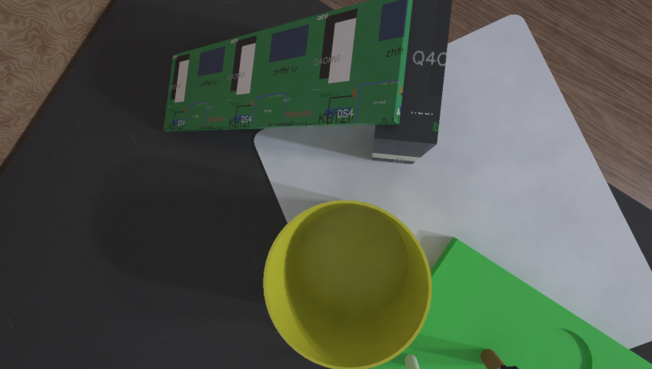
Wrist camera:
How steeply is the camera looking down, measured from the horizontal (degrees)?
83
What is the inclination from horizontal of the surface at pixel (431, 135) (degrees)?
0
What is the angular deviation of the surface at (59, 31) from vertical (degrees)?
0
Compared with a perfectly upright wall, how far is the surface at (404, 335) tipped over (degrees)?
0
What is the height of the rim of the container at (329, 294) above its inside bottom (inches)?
3.5
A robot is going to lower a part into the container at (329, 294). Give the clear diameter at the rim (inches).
4.2
